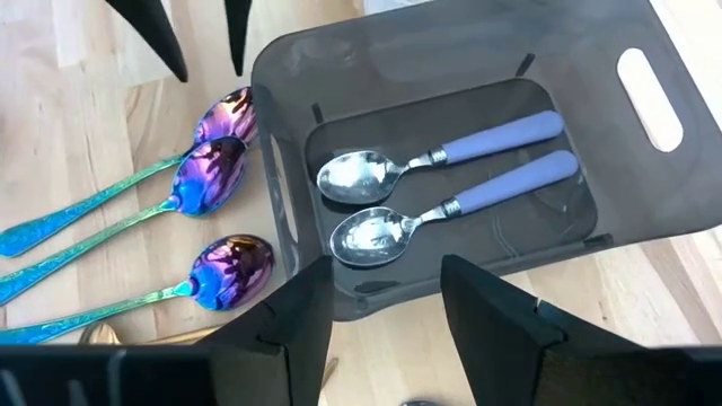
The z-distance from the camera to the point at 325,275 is 8.9 cm.
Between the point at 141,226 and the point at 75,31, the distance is 17.7 cm.
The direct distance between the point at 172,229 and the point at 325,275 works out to 18.8 cm.
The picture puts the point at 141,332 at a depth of 22.2 cm.
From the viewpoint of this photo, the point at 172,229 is 23.9 cm away.
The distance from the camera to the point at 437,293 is 22.3 cm.
